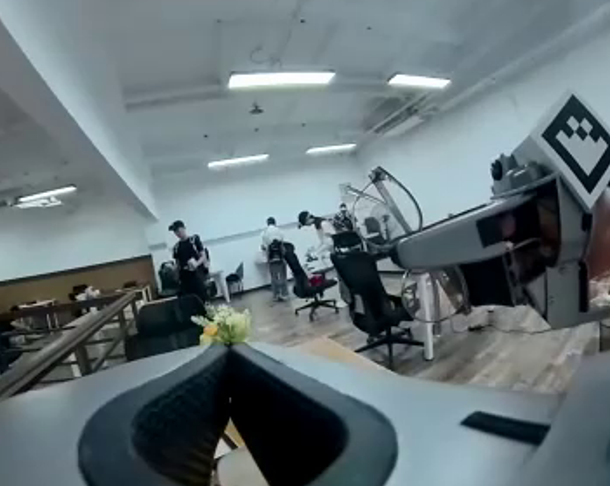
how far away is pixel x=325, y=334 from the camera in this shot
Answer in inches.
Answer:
125.7 in
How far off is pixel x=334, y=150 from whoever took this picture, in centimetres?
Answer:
613.0 cm
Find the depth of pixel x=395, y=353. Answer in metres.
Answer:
2.385 m
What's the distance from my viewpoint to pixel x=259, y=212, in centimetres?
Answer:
542.6 cm
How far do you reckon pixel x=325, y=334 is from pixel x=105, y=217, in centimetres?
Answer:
455.3 cm
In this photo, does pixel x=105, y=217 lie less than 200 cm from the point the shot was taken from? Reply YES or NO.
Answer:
NO
